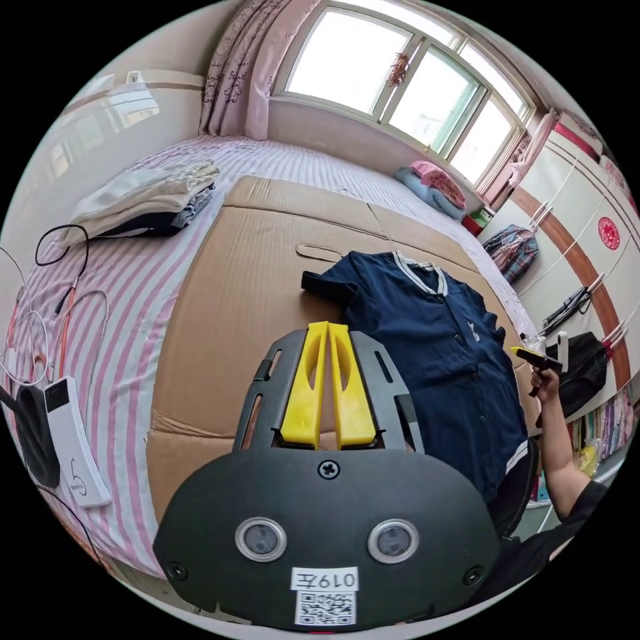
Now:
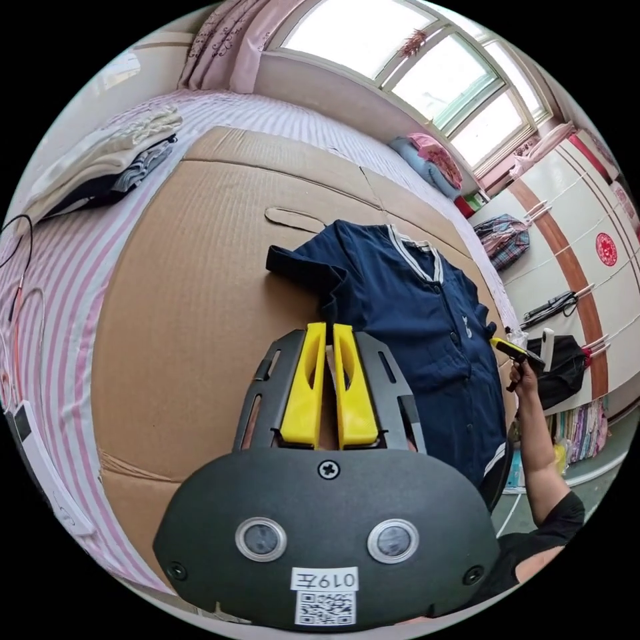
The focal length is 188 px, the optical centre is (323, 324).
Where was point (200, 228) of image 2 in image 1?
[249, 260]
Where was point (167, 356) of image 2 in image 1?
[230, 344]
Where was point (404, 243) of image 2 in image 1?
[408, 265]
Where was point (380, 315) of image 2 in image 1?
[389, 320]
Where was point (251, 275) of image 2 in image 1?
[290, 293]
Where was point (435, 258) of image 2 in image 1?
[438, 275]
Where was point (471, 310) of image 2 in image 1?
[477, 317]
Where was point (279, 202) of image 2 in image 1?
[305, 240]
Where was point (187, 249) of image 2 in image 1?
[242, 274]
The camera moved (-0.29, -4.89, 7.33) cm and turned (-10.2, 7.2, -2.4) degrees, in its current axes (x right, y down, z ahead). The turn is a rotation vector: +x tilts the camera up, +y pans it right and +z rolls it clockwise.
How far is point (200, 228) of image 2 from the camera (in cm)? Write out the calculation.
In image 1: (249, 260)
Lens distortion: too large to triangulate
Estimated depth ~ 19.4 cm
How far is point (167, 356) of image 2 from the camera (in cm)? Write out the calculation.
In image 1: (230, 344)
Lens distortion: too large to triangulate
Estimated depth ~ 13.8 cm
